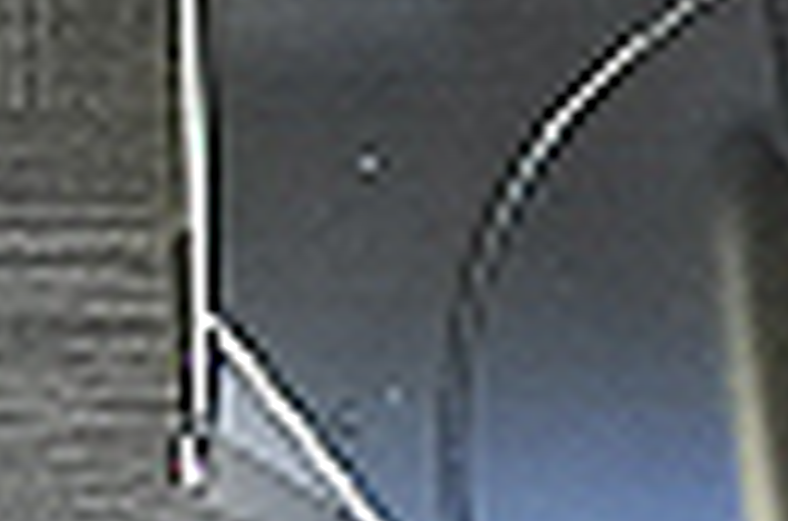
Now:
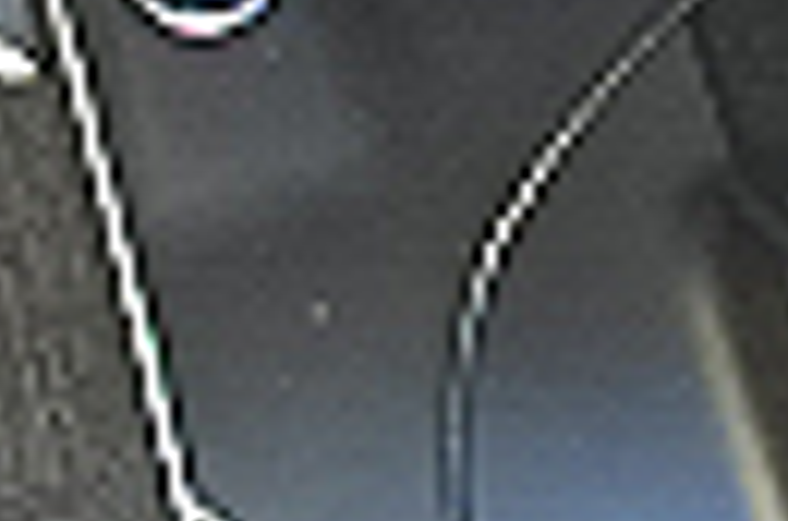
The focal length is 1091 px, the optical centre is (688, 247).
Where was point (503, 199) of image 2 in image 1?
[563, 94]
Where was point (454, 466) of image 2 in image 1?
[466, 331]
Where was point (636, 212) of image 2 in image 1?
[683, 136]
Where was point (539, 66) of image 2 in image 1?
out of view
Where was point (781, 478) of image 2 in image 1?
[771, 412]
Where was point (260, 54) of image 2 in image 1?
out of view
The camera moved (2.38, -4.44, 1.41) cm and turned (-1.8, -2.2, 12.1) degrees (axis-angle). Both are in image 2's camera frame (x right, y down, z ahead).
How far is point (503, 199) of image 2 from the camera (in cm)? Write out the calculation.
In image 1: (563, 94)
Lens distortion: small
Corrected for the turn = (563, 94) rotated by (1.8, 2.2, -12.1) degrees = (572, 85)
Disparity in y = 85 − 199 = -114 px
Pixels from centre = 85 − 247 = -162 px
Depth = (focal length × move down − pixels from centre × move ahead) / disparity = (1091 × (-4.44) − (-162) × 1.41) / (-114) = (-4844.04 − (-228.42)) / (-114) = -4615.62 / (-114) = 40.5 cm
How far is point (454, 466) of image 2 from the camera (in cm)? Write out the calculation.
In image 1: (466, 331)
Lens distortion: small
Corrected for the turn = (466, 331) rotated by (1.8, 2.2, -12.1) degrees = (528, 336)
Disparity in y = 336 − 466 = -130 px
Pixels from centre = 336 − 247 = 89 px
Depth = (focal length × move down − pixels from centre × move ahead) / disparity = (1091 × (-4.44) − 89 × 1.41) / (-130) = (-4844.04 − 125.49) / (-130) = -4969.53 / (-130) = 38.2 cm
